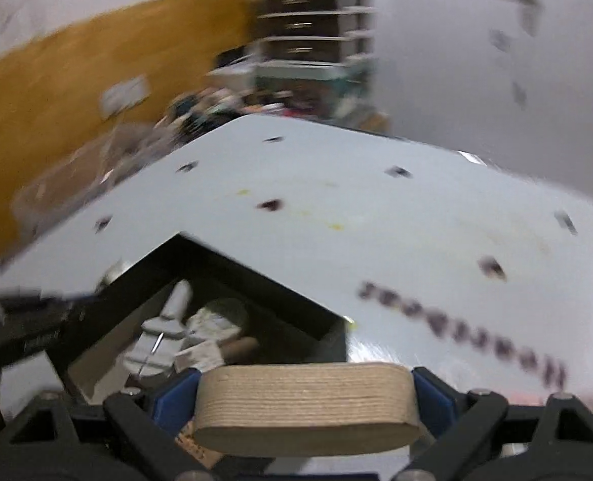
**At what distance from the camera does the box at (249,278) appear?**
31.5 cm

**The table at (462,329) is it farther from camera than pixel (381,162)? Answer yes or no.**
no

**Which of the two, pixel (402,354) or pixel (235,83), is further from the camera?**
pixel (235,83)

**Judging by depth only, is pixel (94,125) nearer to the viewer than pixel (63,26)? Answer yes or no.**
no

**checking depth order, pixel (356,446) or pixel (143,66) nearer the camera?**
pixel (356,446)

